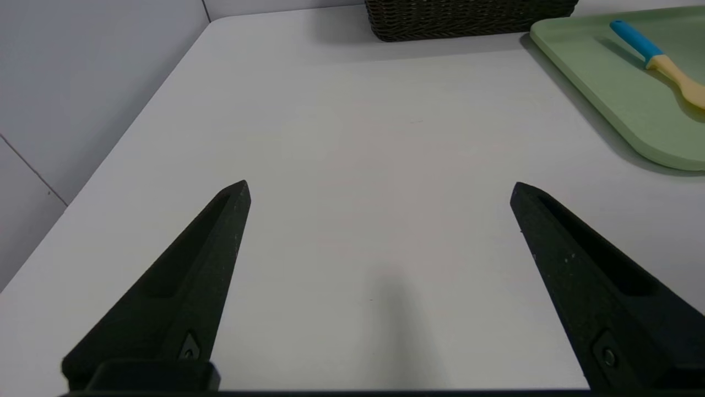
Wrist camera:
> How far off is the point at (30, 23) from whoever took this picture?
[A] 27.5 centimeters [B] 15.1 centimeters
A
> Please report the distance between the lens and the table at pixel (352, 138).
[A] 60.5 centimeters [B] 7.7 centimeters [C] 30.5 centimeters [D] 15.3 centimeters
C
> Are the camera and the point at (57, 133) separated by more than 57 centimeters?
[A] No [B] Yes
A
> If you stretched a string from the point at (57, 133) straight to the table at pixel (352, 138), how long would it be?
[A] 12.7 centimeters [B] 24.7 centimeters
B
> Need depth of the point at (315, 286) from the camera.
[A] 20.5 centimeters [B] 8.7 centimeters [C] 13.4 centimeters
A
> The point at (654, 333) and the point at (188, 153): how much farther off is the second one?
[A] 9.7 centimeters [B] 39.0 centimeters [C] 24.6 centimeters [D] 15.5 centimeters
C
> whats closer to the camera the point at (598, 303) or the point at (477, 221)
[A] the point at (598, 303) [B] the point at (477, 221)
A
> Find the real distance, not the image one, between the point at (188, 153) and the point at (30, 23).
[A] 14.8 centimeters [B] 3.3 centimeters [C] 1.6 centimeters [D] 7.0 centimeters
A
